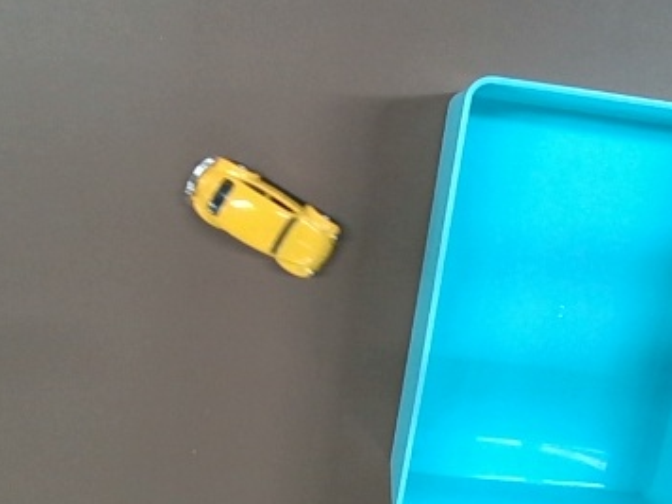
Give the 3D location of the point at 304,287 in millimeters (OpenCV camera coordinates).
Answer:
(-23, 27, 543)

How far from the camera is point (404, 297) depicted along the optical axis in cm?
54.6

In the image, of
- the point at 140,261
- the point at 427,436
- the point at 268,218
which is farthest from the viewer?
the point at 427,436

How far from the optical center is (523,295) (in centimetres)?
54.6

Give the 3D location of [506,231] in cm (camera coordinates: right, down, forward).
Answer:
(12.6, -1.5, 53.5)

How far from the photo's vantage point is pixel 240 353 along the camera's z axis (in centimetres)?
55.3

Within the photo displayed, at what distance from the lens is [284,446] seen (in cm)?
57.0

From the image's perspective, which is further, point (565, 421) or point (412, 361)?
point (565, 421)

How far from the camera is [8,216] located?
0.525 m

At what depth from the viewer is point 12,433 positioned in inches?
22.12

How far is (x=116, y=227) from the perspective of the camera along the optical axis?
1.737 feet

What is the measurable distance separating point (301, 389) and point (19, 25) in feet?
1.062

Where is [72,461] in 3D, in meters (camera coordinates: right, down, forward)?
(-0.205, 0.164, 0.569)

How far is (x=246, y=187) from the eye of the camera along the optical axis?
499 mm

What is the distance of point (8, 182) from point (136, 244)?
0.098 m

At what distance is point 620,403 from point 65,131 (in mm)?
461

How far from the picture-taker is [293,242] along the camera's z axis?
1.674 feet

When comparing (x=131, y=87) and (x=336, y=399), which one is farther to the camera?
(x=336, y=399)

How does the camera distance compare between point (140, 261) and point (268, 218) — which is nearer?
point (268, 218)

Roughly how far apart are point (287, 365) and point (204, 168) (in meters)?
0.159

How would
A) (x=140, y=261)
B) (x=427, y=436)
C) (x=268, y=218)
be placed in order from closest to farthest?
(x=268, y=218), (x=140, y=261), (x=427, y=436)

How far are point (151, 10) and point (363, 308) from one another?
255 millimetres

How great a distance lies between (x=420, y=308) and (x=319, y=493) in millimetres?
182
